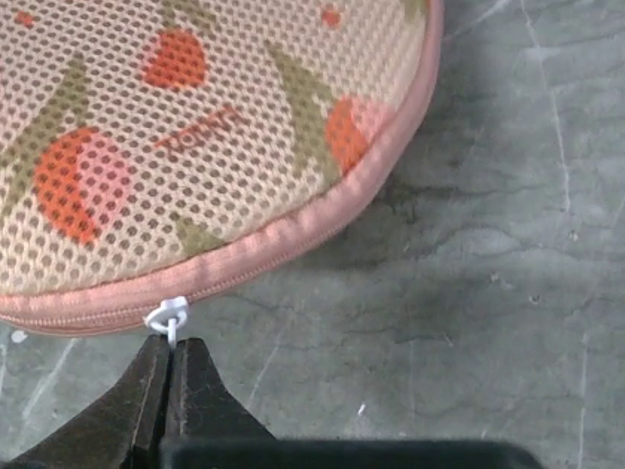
Operator: What is the depth value of point (557, 450)?
A. 172 mm
B. 693 mm
C. 345 mm
D. 1391 mm
Robot: A.
Operator: What distance is point (34, 130) from the camera at?
A. 78 mm
B. 40 mm
C. 151 mm
D. 293 mm
Robot: C.
Operator: ok so point (130, 78) and point (539, 182), which one is further away from the camera in this shot
A. point (130, 78)
B. point (539, 182)
Robot: B.
Operator: Estimate depth: point (295, 454).
A. 69 mm
B. 290 mm
C. 34 mm
D. 141 mm
Robot: C.
Operator: Estimate the camera's range to point (283, 221).
A. 886 mm
B. 148 mm
C. 269 mm
D. 488 mm
Robot: B.
